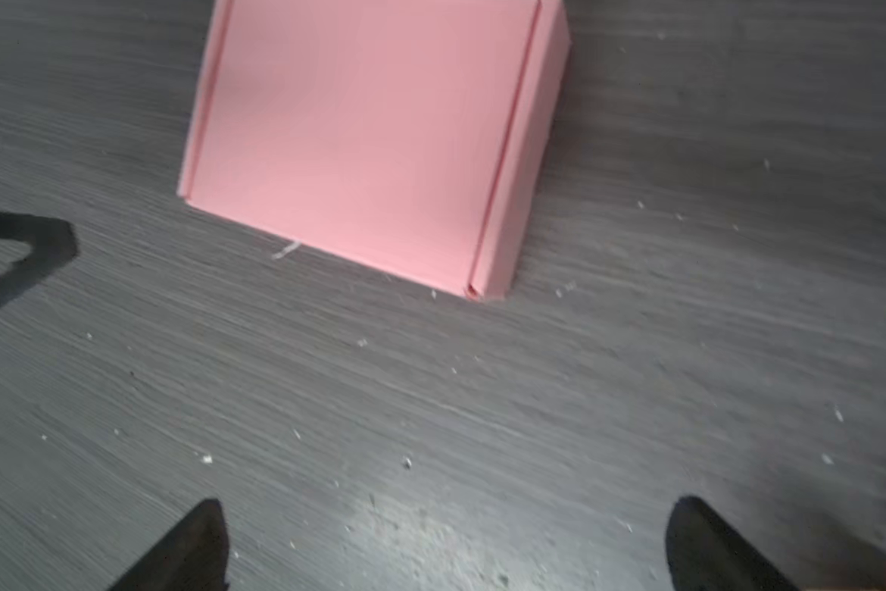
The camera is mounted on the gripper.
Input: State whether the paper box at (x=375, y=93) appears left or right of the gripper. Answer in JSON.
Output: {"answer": "left"}
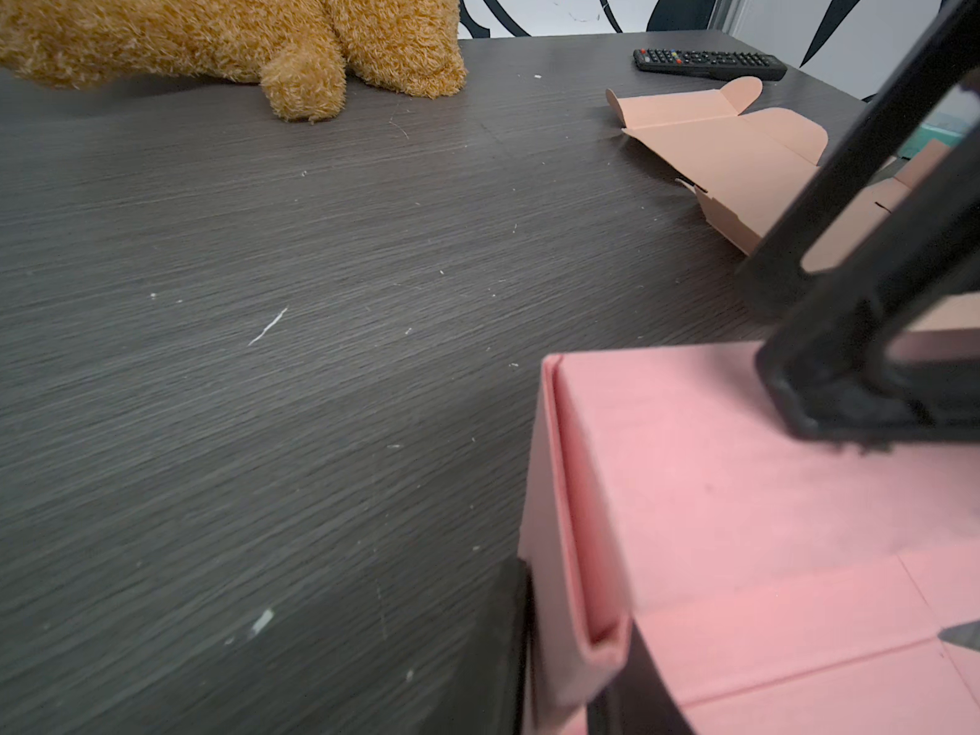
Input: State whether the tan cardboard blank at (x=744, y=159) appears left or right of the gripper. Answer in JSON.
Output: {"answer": "right"}
